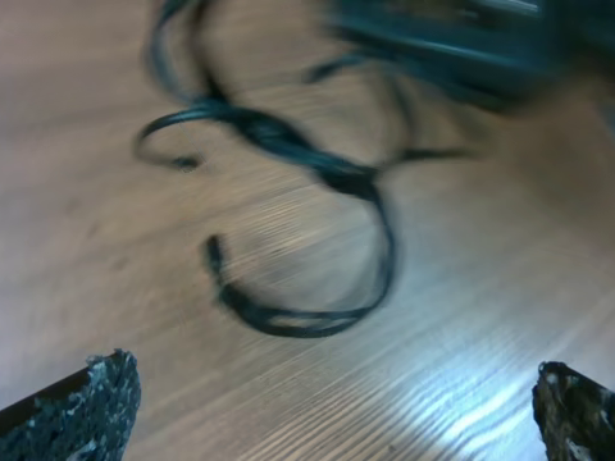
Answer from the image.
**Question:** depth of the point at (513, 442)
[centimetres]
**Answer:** 42.0

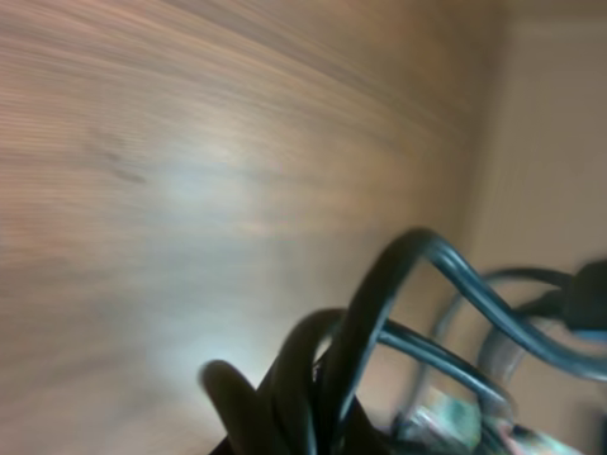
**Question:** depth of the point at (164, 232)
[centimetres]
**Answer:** 28.1

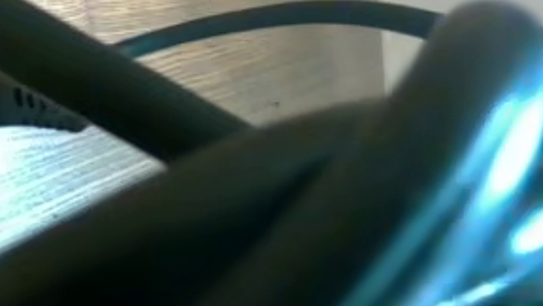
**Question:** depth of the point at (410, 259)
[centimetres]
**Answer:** 4.7

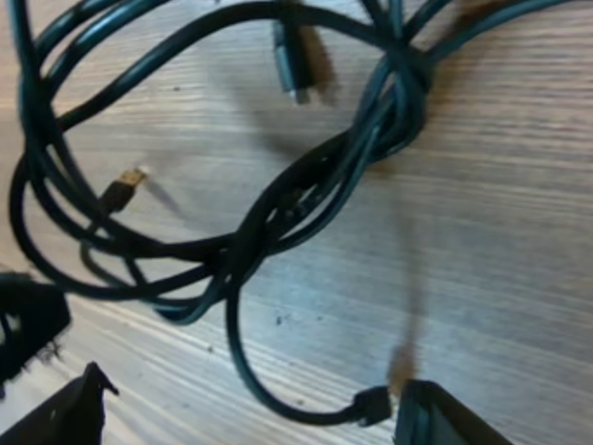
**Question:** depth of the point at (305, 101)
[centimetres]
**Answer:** 24.9

